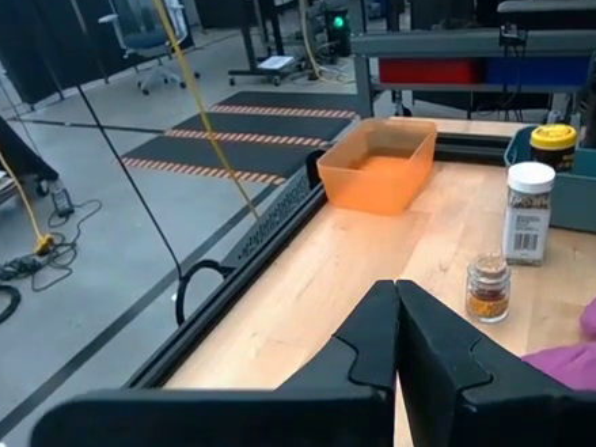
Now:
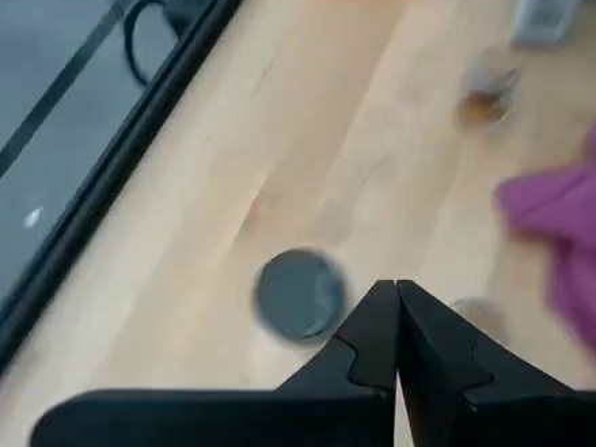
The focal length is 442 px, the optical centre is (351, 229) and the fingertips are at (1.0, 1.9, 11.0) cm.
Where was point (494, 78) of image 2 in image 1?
[491, 275]
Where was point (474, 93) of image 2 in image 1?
[480, 290]
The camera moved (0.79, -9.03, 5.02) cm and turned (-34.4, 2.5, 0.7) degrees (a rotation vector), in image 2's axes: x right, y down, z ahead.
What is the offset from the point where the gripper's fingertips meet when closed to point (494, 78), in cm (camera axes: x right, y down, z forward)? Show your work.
In image 1: (491, 275)
Lens distortion: small
Without the rotation = (491, 275) rotated by (34.4, -2.5, -0.7) degrees = (485, -11)
Parallax in y = -11 - 78 = -89 px
Pixels from centre = -11 - 229 = -240 px
Depth = (focal length * move down - pixels from centre * move ahead) / parallax = (442 * (-9.03) - (-240) * 5.02) / (-89) = (-3991.26 - (-1204.8)) / (-89) = -2786.46 / (-89) = 31.3 cm
Right of the camera ~ 10.3 cm
Down from the camera ~ -10.8 cm
Offset = (right, down, depth) - fingertips = (10.3, -10.8, 31.3) - (1.0, 1.9, 11.0) = (9.3, -12.7, 20.3) cm
If I closed now, would that point be between the fingertips? no
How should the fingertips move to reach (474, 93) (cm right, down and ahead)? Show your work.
In image 1: (480, 290)
Lens distortion: small
Without the rotation = (480, 290) rotated by (34.4, -2.5, -0.7) degrees = (470, 7)
Parallax in y = 7 - 93 = -86 px
Pixels from centre = 7 - 229 = -222 px
Depth = (focal length * move down - pixels from centre * move ahead) / parallax = (442 * (-9.03) - (-222) * 5.02) / (-86) = (-3991.26 - (-1114.44)) / (-86) = -2876.82 / (-86) = 33.5 cm
Right of the camera = (x - centre x) * depth / focal length = (474 - 351) * 33.5 / 442 = 9.3 cm
Down from the camera = (y - centre y) * depth / focal length = (93 - 229) * 33.5 / 442 = -10.3 cm
Offset = (right, down, depth) - fingertips = (9.3, -10.3, 33.5) - (1.0, 1.9, 11.0) = (8.3, -12.2, 22.5) cm
If I closed now, would that point be between the fingertips? no
